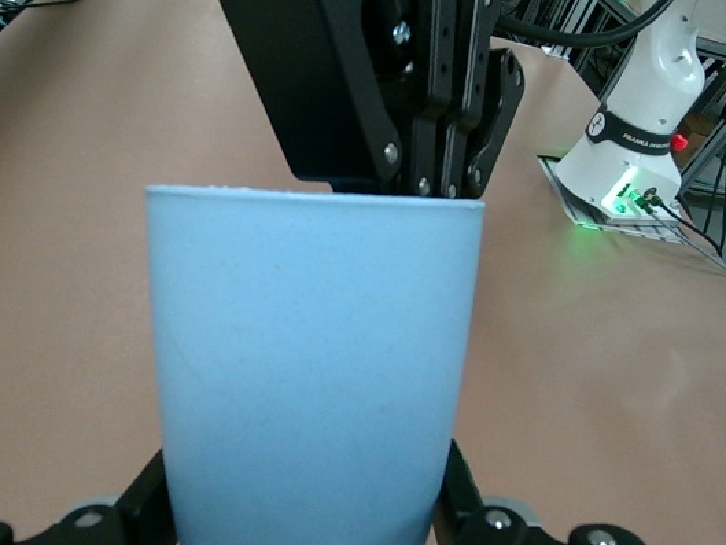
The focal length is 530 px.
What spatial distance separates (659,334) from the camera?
0.69 metres

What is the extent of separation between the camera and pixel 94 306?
50.8 centimetres

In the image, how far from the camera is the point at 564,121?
3.590 feet

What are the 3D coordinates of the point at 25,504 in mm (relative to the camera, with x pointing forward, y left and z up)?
(380, 245, -169)

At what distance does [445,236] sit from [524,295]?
0.60 m

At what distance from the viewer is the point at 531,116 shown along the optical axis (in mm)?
1073

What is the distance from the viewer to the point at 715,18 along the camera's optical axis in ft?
2.24

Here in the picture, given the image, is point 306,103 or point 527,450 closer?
point 306,103

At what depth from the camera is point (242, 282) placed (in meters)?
0.10

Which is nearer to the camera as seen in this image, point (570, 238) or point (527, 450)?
point (527, 450)

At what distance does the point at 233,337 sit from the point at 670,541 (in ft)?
1.77

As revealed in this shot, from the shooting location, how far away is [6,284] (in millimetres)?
500

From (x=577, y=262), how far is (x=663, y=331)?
5.47 inches

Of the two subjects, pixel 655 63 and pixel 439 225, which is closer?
pixel 439 225

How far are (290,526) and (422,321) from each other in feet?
0.16

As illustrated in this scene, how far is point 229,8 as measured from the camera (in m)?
0.14

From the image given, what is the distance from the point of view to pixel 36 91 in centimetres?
72.7

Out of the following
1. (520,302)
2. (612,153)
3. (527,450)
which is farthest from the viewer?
(612,153)

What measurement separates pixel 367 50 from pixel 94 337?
16.94 inches

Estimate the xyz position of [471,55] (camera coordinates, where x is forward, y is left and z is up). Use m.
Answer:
(0.175, -0.036, 0.072)

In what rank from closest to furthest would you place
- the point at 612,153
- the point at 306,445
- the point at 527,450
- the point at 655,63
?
the point at 306,445 → the point at 527,450 → the point at 655,63 → the point at 612,153

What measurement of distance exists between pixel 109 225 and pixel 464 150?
0.51 meters

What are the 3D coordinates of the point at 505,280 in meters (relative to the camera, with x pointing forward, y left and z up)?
(0.694, -0.184, -0.010)
